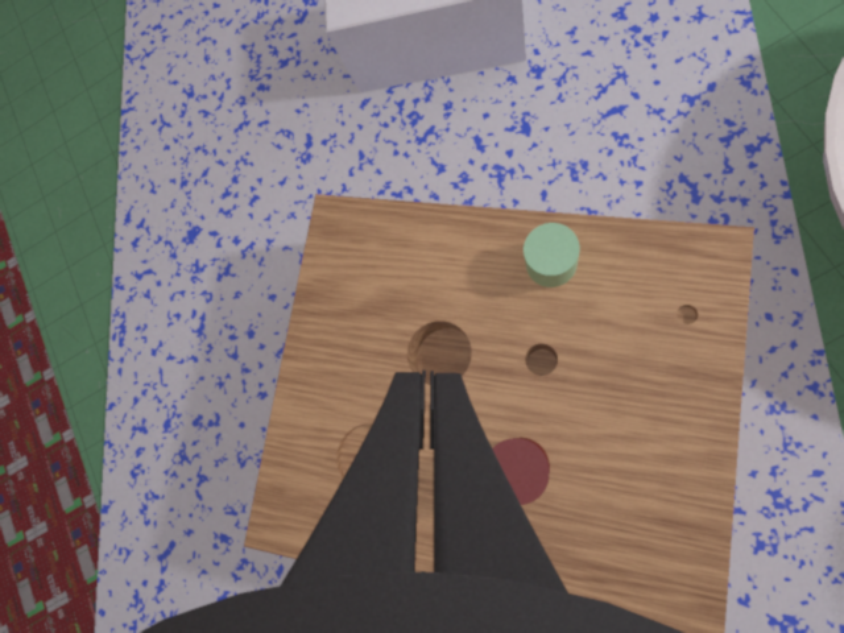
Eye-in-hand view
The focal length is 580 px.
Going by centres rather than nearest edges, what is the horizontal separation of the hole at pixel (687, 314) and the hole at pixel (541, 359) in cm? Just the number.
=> 5.5
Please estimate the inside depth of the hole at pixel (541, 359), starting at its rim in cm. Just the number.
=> 1.6
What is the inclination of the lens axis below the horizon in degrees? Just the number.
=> 73
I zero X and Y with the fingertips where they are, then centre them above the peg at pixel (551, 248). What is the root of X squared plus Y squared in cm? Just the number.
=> 6.3
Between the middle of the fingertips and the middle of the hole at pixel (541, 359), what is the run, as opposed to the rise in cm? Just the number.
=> 3.0
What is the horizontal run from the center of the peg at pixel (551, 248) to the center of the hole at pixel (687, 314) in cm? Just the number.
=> 5.2
